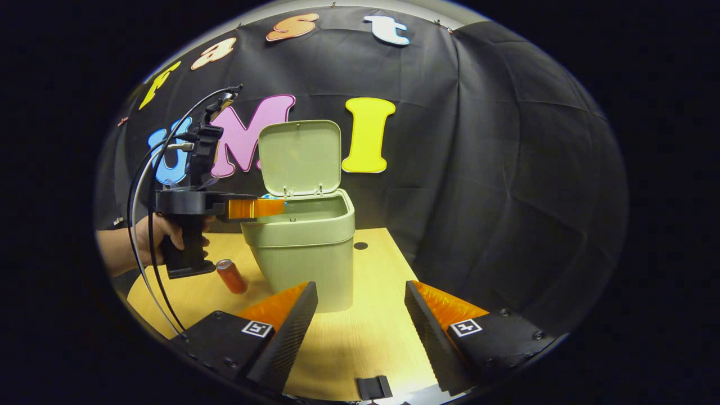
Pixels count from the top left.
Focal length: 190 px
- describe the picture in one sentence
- A fisheye view over a gripper's open jaws shows a pale green bin on a wooden table, with a hand holding another gripper at its left and big colorful letters on a black cloth behind.
- Camera-wise, the green garbage bin located at (306,259) or pixel (265,104), which is closer?
- Depth-wise, of the green garbage bin located at (306,259) and pixel (265,104), the nearer is the green garbage bin located at (306,259).
- Which one is closer to the lens, pixel (360,123) or pixel (219,261), in this image?
- The nearer to the camera, of pixel (360,123) and pixel (219,261), is pixel (219,261).
- How much distance separates the camera from the pale wooden worktop located at (371,332)?
- The camera is separated from the pale wooden worktop located at (371,332) by 32.1 cm.
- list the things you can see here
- A bin with its lid up, a red can, a wooden table, a hand with a second gripper, colorful letters and a black cloth backdrop.
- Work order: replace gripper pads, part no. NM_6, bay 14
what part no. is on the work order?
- NM_6
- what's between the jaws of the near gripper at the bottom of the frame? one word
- Nothing
